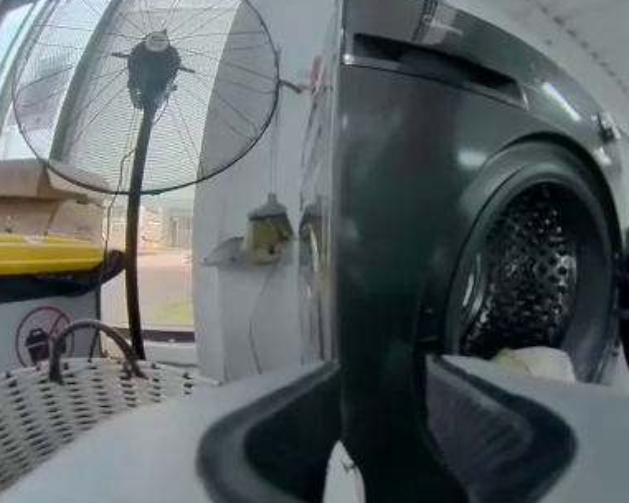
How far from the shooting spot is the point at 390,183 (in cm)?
17.5

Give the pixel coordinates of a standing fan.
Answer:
[149, 70]

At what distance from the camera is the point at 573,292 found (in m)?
0.349

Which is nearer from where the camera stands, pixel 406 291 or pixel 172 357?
pixel 406 291

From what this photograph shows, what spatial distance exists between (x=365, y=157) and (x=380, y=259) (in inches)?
3.04

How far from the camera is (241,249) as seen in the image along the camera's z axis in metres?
0.705

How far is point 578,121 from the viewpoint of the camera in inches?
7.66

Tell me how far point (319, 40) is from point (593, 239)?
3.977ft

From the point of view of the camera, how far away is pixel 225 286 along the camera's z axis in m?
0.700

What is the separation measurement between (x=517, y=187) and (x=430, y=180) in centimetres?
11.6

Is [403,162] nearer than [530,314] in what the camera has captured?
Yes

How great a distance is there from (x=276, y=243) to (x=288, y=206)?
20.2 cm

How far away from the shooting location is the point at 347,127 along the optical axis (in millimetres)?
172

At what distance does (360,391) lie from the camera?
18.0cm

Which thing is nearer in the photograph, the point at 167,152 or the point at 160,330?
the point at 167,152

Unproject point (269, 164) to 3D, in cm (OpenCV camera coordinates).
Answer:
(-16.6, -30.9, 87.5)

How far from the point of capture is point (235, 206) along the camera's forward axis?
0.881 metres

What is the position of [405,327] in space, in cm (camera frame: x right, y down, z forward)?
(6.8, 6.0, 18.0)
